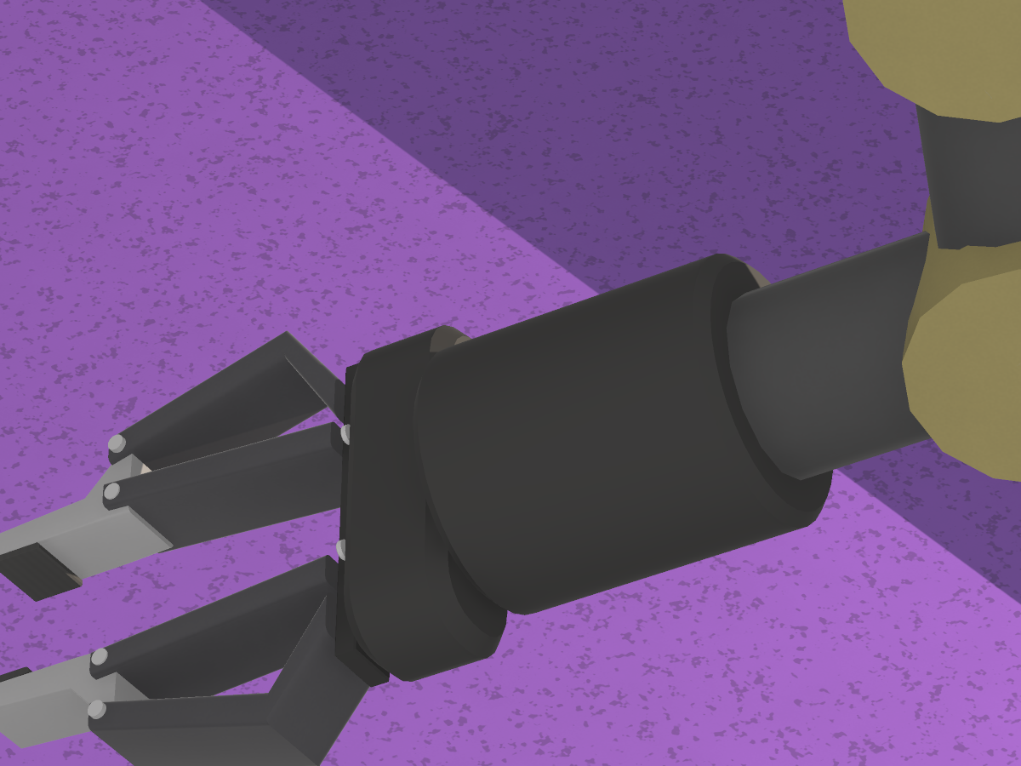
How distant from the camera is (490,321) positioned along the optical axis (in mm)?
1803

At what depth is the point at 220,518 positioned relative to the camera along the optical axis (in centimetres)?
113.9

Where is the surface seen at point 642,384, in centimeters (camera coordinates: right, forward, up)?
(3.0, 103.7, 0.0)

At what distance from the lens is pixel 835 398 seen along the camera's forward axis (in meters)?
1.030

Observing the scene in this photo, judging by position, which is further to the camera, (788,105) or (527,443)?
(788,105)

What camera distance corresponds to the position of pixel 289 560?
5.515ft

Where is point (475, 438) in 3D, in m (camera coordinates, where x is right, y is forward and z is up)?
(-0.008, 1.055, -0.013)

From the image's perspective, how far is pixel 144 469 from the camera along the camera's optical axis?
1150 mm

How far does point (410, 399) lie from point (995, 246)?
166mm

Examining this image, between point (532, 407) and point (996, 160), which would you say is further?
point (532, 407)

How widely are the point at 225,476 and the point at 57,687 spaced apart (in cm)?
6.7

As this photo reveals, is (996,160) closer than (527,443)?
Yes

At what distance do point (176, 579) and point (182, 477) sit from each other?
1.793 feet

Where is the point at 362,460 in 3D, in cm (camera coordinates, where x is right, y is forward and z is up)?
(-3.6, 109.1, -1.9)

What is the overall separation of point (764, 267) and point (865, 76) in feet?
0.497

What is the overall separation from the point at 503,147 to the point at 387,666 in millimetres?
844

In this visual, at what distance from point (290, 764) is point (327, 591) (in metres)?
0.043

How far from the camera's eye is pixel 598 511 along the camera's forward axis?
1047 millimetres

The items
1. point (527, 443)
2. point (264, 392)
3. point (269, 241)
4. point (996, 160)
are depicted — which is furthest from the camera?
point (269, 241)

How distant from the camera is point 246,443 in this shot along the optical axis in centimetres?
115.3

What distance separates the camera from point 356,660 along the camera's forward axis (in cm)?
107.7

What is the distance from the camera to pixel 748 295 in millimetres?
1052

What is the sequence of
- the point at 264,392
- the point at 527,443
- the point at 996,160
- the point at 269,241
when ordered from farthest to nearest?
the point at 269,241, the point at 264,392, the point at 527,443, the point at 996,160
